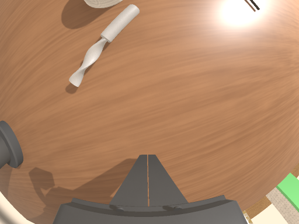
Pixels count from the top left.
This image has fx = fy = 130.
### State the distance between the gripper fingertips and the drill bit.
11.6 centimeters in a straight line.

